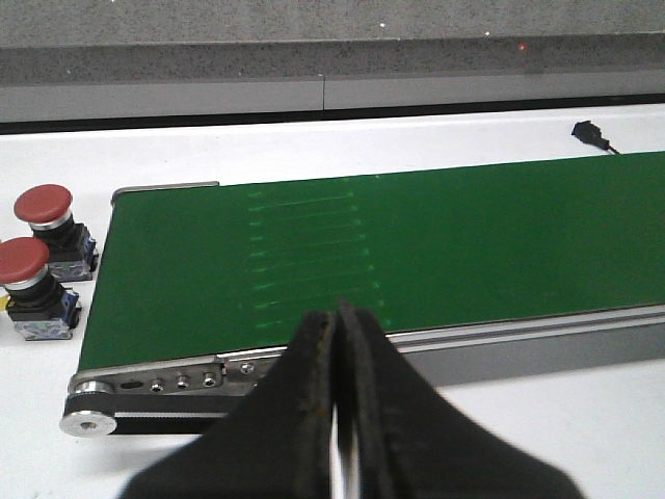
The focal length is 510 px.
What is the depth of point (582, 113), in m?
0.61
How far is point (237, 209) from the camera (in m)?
0.38
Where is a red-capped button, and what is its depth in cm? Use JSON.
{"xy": [45, 203], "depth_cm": 36.3}
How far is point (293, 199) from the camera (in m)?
0.39
